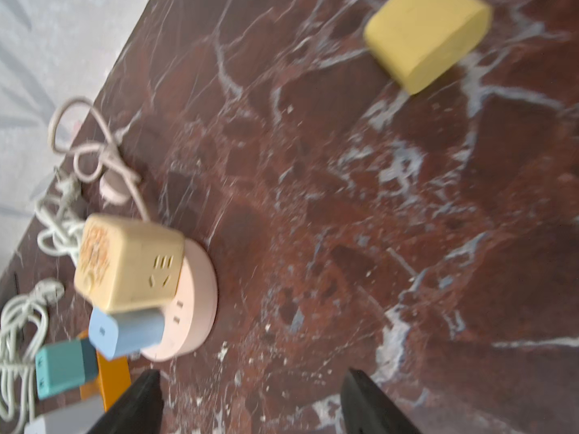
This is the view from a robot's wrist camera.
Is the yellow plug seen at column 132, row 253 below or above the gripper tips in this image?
above
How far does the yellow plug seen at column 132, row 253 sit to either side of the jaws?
3 inches left
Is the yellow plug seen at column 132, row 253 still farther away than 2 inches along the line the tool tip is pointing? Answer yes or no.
yes
